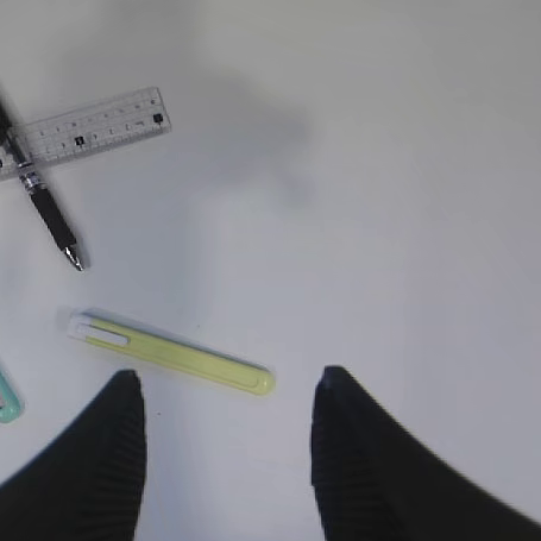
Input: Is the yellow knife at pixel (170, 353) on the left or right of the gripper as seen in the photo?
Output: Left.
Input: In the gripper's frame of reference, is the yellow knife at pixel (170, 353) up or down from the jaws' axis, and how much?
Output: Shift 12.3 centimetres down.
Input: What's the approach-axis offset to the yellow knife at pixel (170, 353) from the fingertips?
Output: 19.9 centimetres from the fingertips.
